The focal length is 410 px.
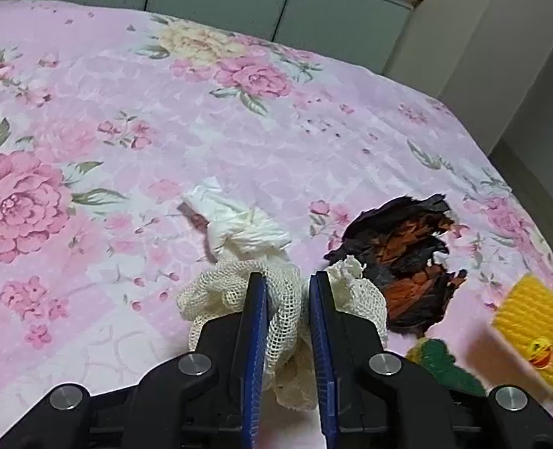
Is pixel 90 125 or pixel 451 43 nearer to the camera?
pixel 90 125

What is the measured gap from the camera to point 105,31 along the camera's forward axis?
359 mm

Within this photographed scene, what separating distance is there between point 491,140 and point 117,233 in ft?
3.917

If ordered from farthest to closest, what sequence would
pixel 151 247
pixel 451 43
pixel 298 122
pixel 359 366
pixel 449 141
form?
pixel 451 43, pixel 449 141, pixel 298 122, pixel 151 247, pixel 359 366

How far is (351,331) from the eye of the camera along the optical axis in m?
0.093

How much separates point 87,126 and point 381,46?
1069 millimetres

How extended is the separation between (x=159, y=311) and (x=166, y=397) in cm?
13.5

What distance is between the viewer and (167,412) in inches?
2.53

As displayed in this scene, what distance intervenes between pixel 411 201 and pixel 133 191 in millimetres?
164

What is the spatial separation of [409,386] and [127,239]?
0.605 feet

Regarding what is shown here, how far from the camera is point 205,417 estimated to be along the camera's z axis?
0.067 meters

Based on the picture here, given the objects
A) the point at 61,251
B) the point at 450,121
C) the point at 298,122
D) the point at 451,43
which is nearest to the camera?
the point at 61,251

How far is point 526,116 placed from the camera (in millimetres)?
2115

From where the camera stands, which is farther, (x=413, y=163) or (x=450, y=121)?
(x=450, y=121)

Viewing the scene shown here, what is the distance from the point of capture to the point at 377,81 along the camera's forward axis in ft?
1.654

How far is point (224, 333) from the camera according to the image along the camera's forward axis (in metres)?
0.092

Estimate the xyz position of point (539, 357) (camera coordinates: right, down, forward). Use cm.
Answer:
(14.9, 8.0, 19.3)

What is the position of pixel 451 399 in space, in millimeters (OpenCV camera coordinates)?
(32, 33, 66)

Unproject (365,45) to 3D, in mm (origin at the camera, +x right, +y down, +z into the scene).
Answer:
(265, -525, 1117)

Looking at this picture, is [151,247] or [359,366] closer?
[359,366]

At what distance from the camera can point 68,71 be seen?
0.301 m

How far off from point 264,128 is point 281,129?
0.63 inches

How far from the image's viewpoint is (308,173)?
1.033ft
